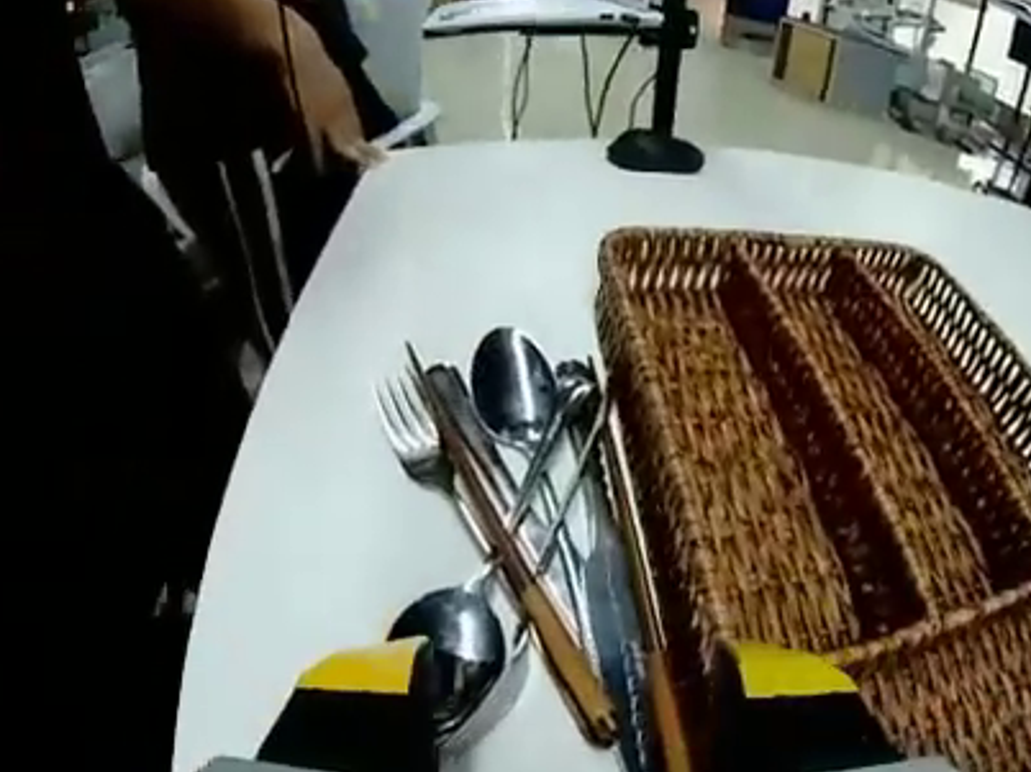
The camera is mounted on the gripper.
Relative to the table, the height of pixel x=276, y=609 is 0.0 cm.
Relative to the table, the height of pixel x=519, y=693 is 0.0 cm.
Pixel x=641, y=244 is 4.3 cm above the table.
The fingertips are 6.9 cm off the table.
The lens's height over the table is 20.0 cm.
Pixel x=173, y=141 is 8.5 cm above the table.
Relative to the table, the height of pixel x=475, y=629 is 1.6 cm.
